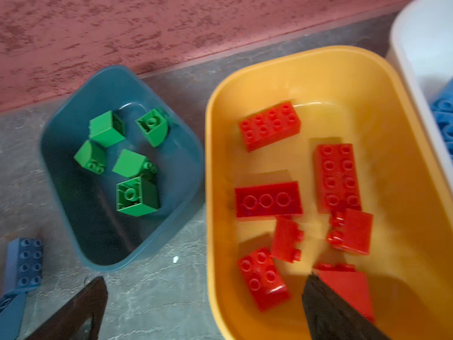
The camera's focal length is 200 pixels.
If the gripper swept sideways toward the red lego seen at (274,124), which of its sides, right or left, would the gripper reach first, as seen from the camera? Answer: Left
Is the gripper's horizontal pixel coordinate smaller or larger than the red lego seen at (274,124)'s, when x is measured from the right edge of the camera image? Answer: Larger
